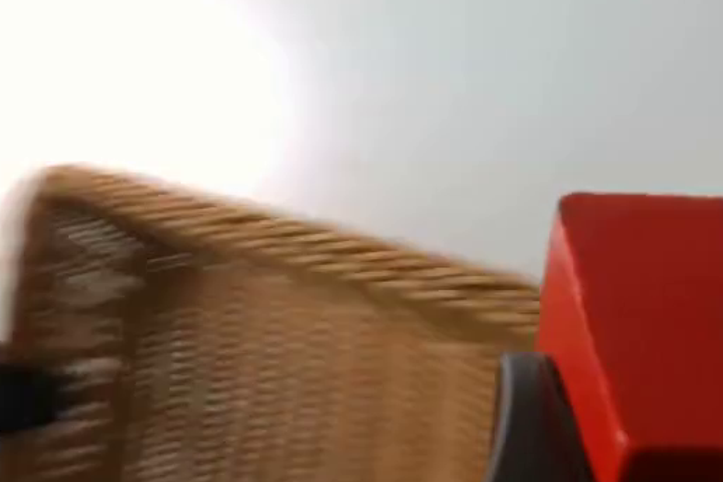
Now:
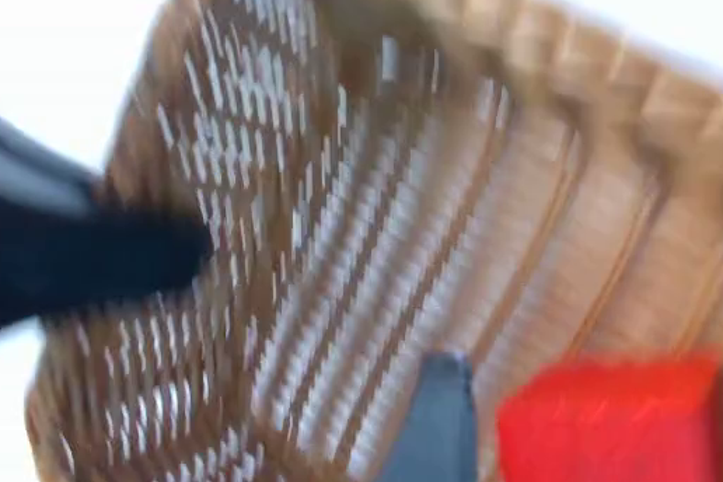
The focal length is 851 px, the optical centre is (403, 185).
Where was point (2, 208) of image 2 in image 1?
out of view
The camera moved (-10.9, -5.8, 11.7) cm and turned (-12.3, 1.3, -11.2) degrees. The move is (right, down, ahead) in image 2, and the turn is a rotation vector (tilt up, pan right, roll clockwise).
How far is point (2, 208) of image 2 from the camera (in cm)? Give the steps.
In image 1: out of view, so can't triangulate
Depth: about 23.7 cm
